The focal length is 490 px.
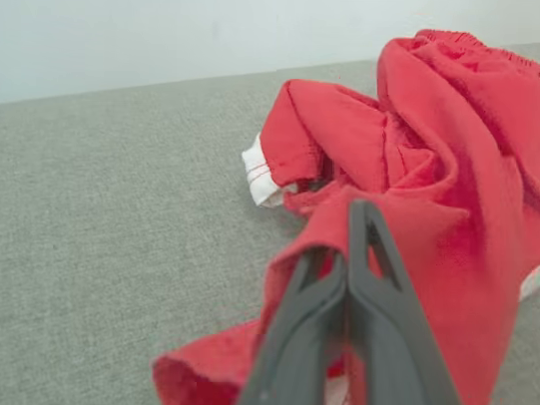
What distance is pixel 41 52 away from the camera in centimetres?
56.2

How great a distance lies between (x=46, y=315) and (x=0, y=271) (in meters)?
0.038

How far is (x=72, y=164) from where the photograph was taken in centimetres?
30.8

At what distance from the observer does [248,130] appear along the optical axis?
1.144ft

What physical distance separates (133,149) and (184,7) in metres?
0.325

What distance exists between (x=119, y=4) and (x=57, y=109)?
0.235 metres

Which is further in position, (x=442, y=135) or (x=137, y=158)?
(x=137, y=158)

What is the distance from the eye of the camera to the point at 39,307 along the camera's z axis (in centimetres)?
21.7

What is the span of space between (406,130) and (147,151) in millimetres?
169

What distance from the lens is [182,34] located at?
60.0 centimetres

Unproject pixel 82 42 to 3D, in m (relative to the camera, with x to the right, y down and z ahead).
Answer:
(-0.206, -0.178, 0.571)

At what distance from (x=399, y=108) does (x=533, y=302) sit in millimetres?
116

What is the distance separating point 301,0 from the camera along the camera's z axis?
0.627m

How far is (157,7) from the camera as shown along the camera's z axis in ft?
1.892

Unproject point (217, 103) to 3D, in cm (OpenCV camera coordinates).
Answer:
(-4.0, -7.8, 39.0)

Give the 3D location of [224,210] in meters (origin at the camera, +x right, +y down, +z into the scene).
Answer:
(-0.024, 0.005, 0.268)

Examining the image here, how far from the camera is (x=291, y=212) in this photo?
0.265m

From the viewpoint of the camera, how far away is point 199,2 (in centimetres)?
58.8

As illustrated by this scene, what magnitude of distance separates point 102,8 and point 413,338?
0.578 metres
